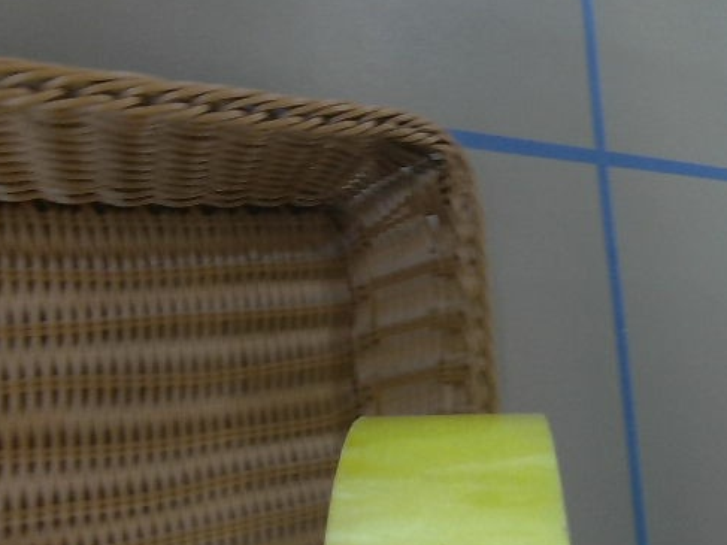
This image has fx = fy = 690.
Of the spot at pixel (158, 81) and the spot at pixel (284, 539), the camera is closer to the spot at pixel (158, 81).
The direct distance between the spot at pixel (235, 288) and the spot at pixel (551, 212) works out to 0.218 metres.
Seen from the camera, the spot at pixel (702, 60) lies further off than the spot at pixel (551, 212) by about 0.097 metres.
